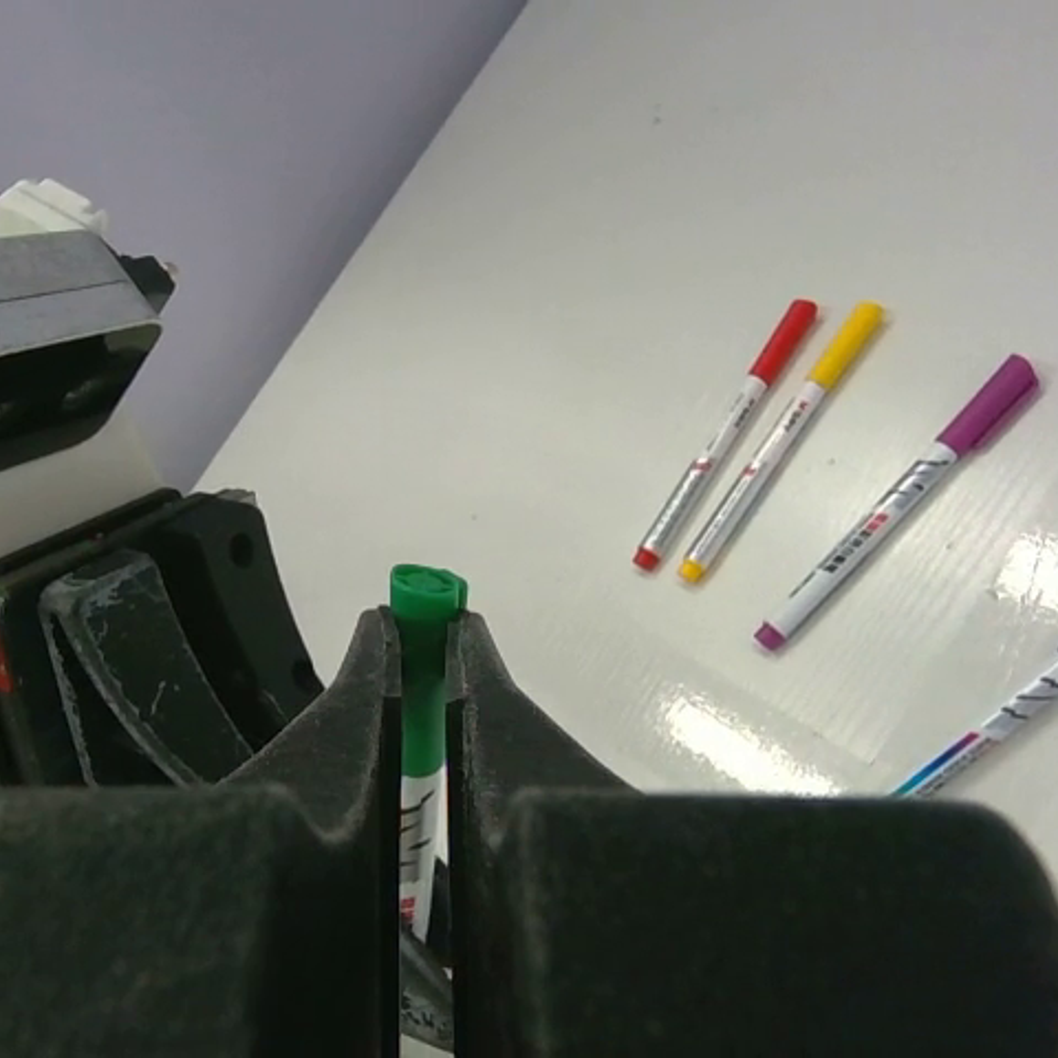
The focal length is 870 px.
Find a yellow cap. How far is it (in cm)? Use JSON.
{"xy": [867, 318], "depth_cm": 36.4}
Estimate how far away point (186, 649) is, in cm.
17.7
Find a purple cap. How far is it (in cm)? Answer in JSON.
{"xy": [1015, 384], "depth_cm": 31.2}
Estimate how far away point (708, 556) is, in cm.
36.8
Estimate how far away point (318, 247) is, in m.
0.719
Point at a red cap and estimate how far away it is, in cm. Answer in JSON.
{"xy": [803, 309], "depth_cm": 38.5}
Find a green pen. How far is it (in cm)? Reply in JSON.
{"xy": [426, 596], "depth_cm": 13.9}
